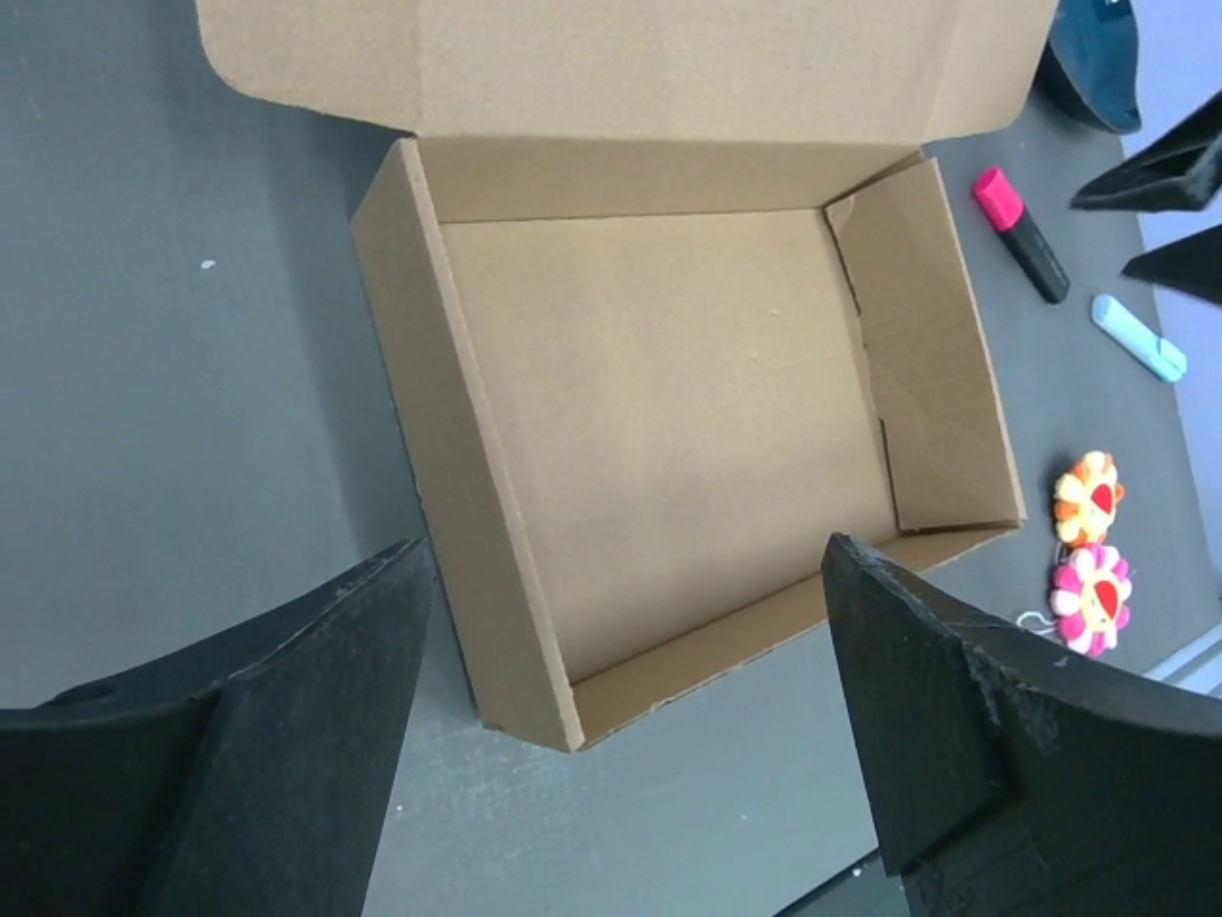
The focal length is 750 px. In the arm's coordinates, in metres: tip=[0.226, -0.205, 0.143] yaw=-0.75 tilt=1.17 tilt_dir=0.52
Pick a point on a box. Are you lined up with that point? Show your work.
Box: at (684, 352)
Where the gripper would land if it went straight down: (418, 581)
Gap right in the picture ≈ 0.112 m
Gap up in the picture ≈ 0.103 m
Picture right, in the arm's axes = (cos(yaw), sin(yaw)) = (cos(-0.75), sin(-0.75)) = (0.732, -0.682)
Picture up, in the arm's axes = (-sin(yaw), cos(yaw)) = (0.682, 0.732)
Move = gap right × picture right + gap up × picture up = 0.112 × (0.732, -0.682) + 0.103 × (0.682, 0.732) = (0.152, -0.001) m
Goal = tip + move = (0.226, -0.205) + (0.152, -0.001) = (0.378, -0.206) m
Distance to move = √(0.152² + (-0.001)²) = 0.152 m
Lined up (within 0.02 m)? 0.152 ≥ 0.02, so no
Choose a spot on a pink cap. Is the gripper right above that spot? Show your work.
Pink cap: at (995, 191)
Where the gripper would land if it went straight down: (418, 581)
Gap right in the picture ≈ 0.351 m
Gap up in the picture ≈ 0.252 m
Picture right, in the arm's axes = (cos(yaw), sin(yaw)) = (cos(-0.75), sin(-0.75)) = (0.732, -0.682)
Picture up, in the arm's axes = (-sin(yaw), cos(yaw)) = (0.682, 0.732)
Move = gap right × picture right + gap up × picture up = 0.351 × (0.732, -0.682) + 0.252 × (0.682, 0.732) = (0.429, -0.055) m
Goal = tip + move = (0.226, -0.205) + (0.429, -0.055) = (0.655, -0.260) m
Distance to move = √(0.429² + (-0.055)²) = 0.433 m
Lined up (within 0.02 m)? 0.433 ≥ 0.02, so no
